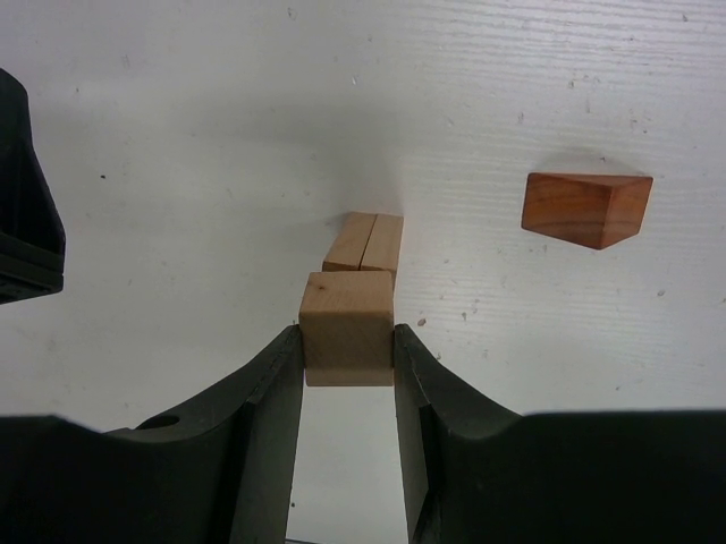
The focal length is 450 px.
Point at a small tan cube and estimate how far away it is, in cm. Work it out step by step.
Position in the image: (346, 311)
Endpoints: (346, 272), (346, 384)
Size in pixels = 384 - 272 = 112 px
Actual size ≈ 3.8 cm
Depth = focal length × actual size / size in pixels = 450 × 3.8 / 112 = 15.3 cm
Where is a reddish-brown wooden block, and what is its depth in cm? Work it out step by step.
Position in the image: (588, 210)
Endpoints: (523, 209), (643, 213)
Size in pixels = √((643 - 523)² + (213 - 209)²) = 120 px
Actual size ≈ 5.8 cm
Depth = focal length × actual size / size in pixels = 450 × 5.8 / 120 = 21.8 cm
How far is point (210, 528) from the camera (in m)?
0.07
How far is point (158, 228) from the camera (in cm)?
25.8
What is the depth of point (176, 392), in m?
0.31
